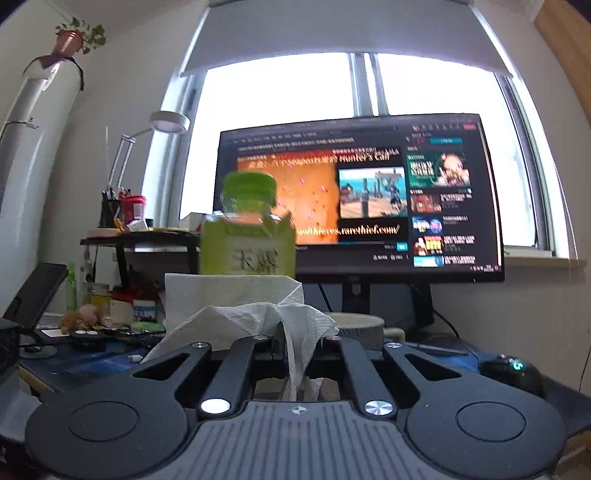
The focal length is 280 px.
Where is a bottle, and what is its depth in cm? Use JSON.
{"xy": [243, 239], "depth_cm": 17.1}
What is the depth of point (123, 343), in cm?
40.1
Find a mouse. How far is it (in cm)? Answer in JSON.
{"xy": [516, 372], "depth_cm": 19.5}
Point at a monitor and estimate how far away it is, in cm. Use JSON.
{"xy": [392, 199], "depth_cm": 48.3}
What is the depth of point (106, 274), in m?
0.76
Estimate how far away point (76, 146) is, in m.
0.88
